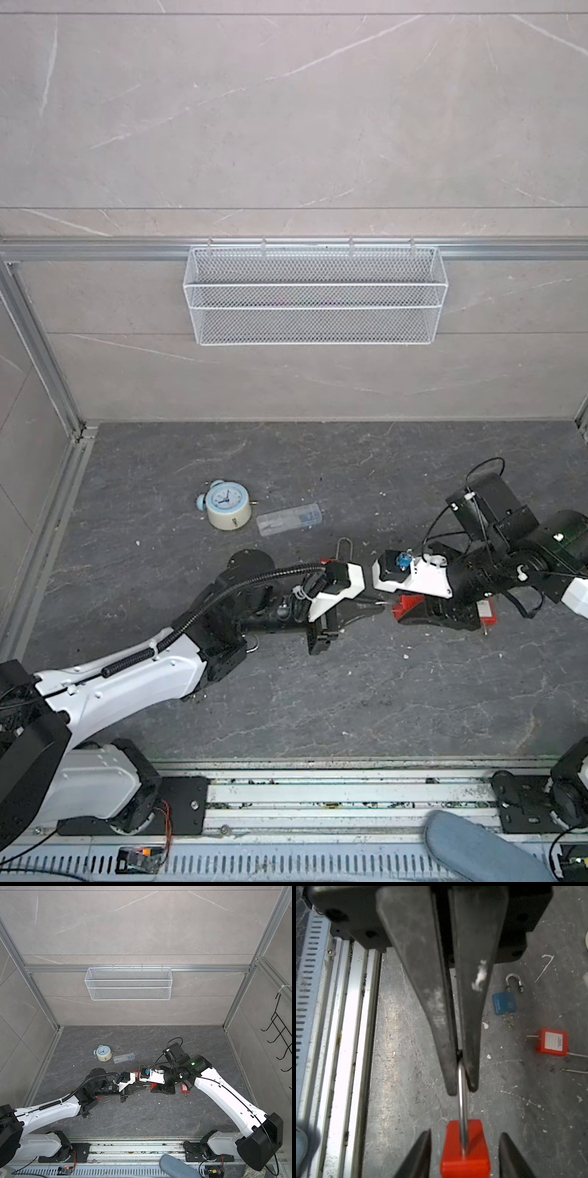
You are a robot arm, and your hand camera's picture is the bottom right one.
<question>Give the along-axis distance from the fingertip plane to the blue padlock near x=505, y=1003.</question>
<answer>244 millimetres</answer>
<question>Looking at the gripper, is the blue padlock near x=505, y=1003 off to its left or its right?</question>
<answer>Right</answer>
